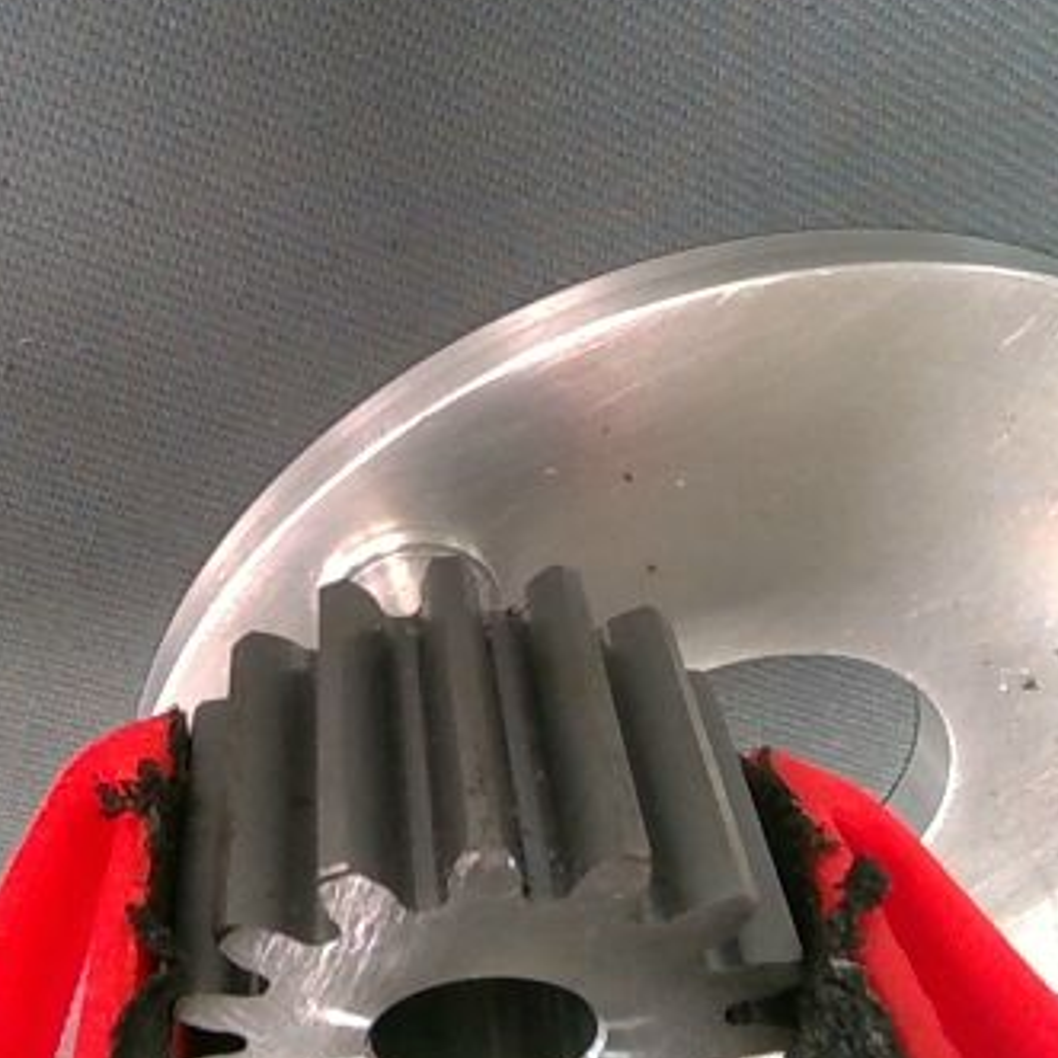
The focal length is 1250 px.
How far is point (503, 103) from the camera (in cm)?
10.0
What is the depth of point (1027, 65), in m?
0.10
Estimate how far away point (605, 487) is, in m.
0.11
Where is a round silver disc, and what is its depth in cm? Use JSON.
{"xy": [922, 455], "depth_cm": 11.5}
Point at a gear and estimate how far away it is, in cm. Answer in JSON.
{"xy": [490, 918], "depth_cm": 7.4}
